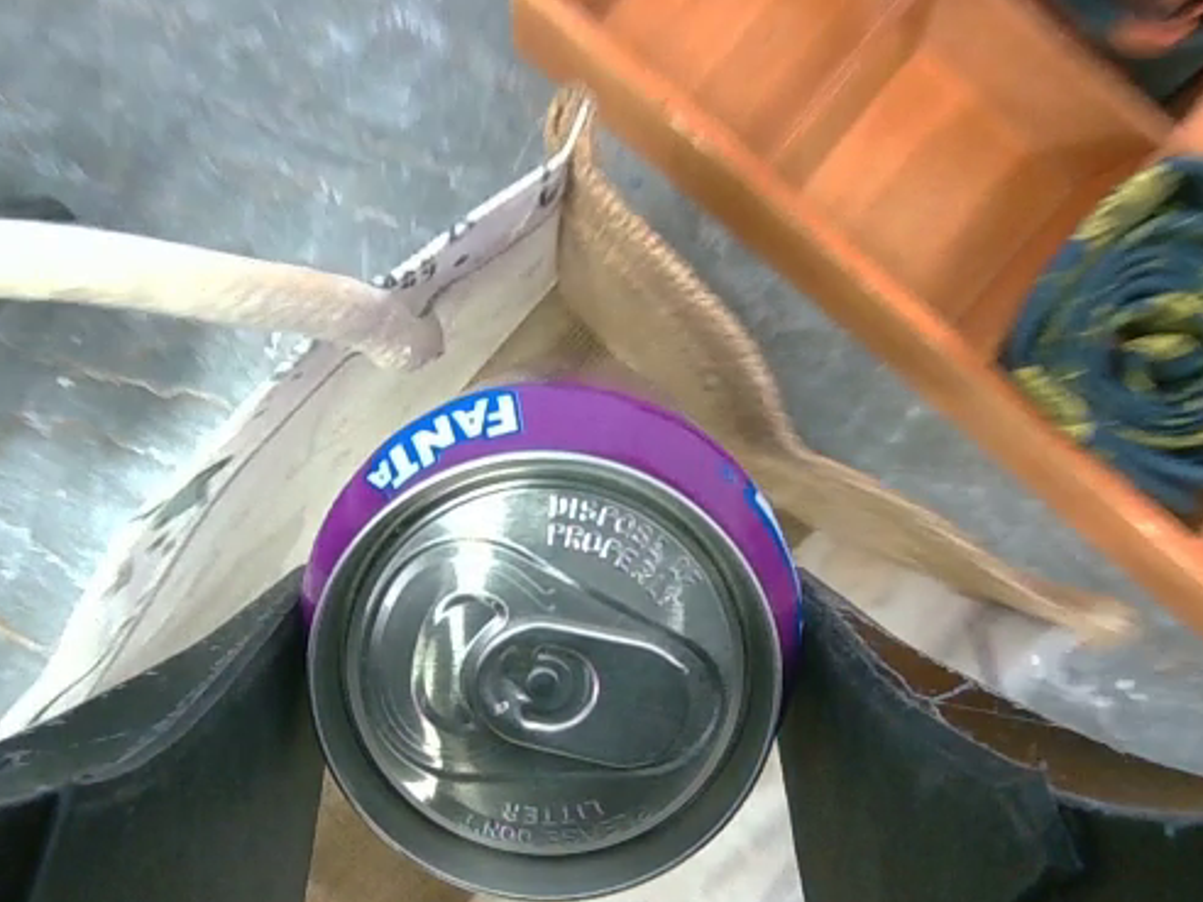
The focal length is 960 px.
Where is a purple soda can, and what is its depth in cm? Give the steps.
Pixel: (553, 587)
Edge pixels: (552, 382), (552, 898)
Size in the image = 898 - 382 = 516 px
Actual size ~ 6.2 cm
Distance from the camera = focal length * actual size / size in the image = 960 * 6.2 / 516 = 11.5 cm
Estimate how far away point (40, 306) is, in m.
0.310
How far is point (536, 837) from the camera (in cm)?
11.4
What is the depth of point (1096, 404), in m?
0.276
